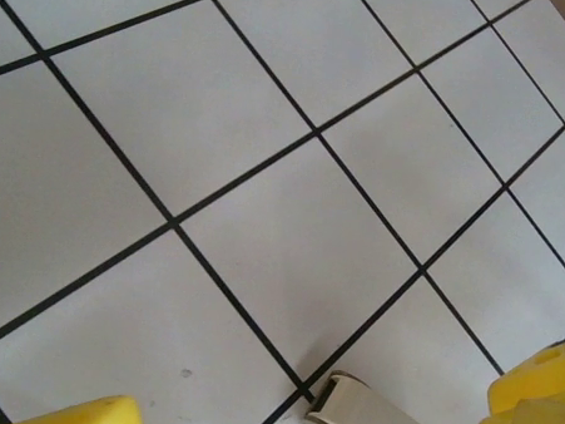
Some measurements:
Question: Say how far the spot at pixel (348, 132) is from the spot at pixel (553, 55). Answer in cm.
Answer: 22.9cm.

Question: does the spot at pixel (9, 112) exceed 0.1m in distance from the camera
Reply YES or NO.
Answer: YES.

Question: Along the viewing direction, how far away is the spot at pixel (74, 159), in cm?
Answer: 23.3cm.

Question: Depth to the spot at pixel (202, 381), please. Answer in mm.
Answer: 218mm.

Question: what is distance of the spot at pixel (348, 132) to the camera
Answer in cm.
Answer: 29.6cm.

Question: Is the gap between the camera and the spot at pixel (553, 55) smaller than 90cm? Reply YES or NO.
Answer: YES.

